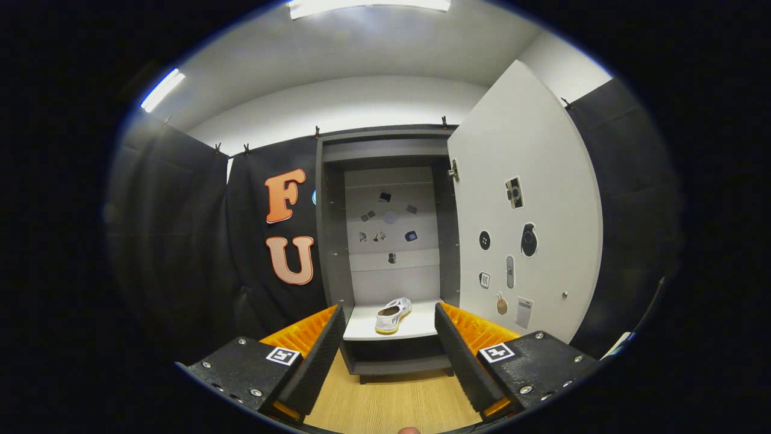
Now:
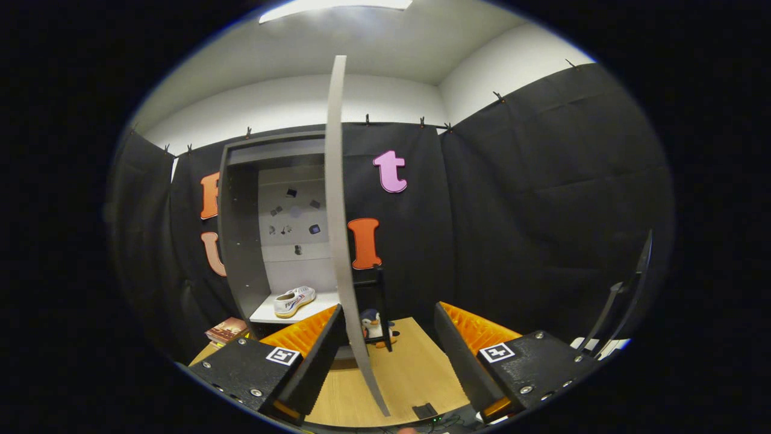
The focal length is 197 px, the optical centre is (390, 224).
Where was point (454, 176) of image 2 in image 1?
hidden
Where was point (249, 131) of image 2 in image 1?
[318, 131]
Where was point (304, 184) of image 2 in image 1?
[399, 188]
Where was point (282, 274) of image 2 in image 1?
[371, 284]
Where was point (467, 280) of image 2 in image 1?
hidden
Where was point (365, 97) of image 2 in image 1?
[435, 99]
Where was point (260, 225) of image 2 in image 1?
[348, 231]
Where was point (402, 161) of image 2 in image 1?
hidden
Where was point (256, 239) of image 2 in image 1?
[345, 246]
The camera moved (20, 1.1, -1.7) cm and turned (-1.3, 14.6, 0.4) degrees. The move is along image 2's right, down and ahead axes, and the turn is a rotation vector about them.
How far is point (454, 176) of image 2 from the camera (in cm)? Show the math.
In image 1: hidden, so can't triangulate
Depth ~ 105.4 cm
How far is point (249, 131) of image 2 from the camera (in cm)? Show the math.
In image 1: (318, 131)
Lens distortion: too large to triangulate
Depth ~ 82.2 cm
